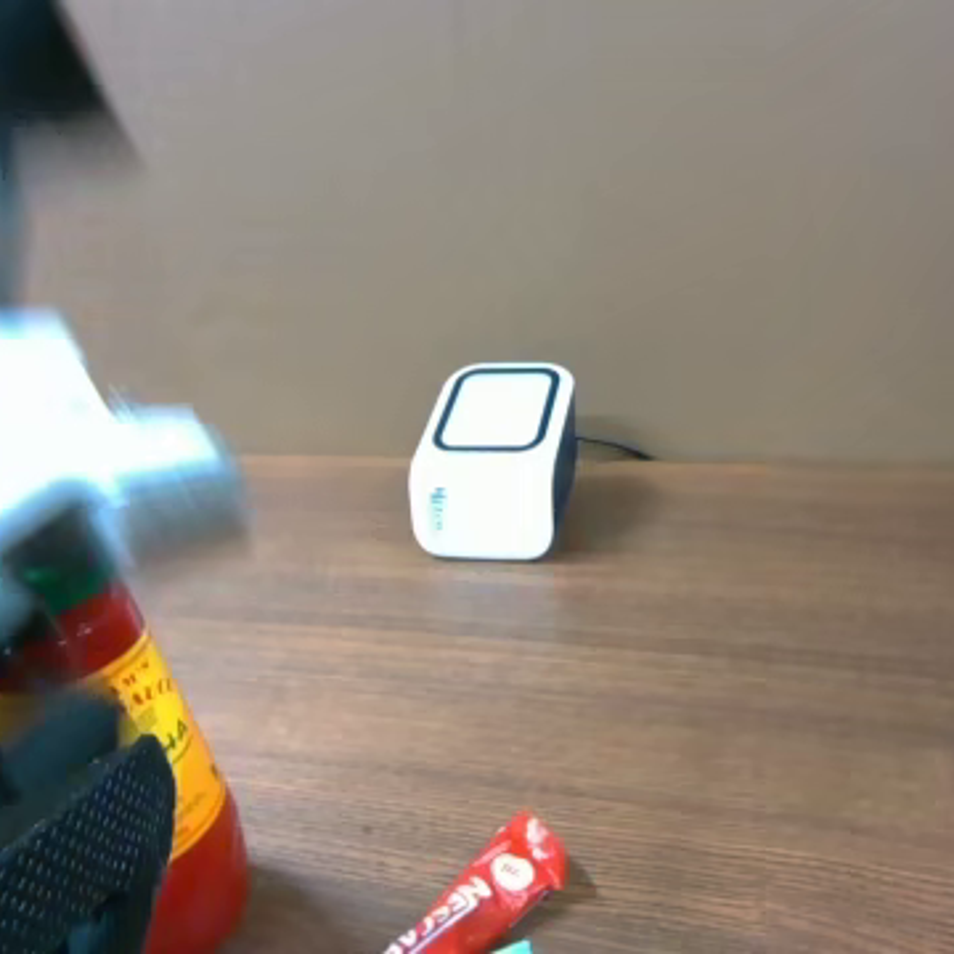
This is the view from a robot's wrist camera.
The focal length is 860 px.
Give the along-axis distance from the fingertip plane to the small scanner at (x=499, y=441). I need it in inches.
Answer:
16.4 inches.
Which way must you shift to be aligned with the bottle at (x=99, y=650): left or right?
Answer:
Left.
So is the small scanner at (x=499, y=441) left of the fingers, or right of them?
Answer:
Left.
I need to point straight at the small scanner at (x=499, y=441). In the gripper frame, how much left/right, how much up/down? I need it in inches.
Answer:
2.3 inches to the left, 5.1 inches down.
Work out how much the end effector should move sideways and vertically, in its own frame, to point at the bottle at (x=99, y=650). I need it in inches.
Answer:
5.5 inches to the left, 3.0 inches down.
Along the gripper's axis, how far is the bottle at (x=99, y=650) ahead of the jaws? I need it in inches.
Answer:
5.0 inches.
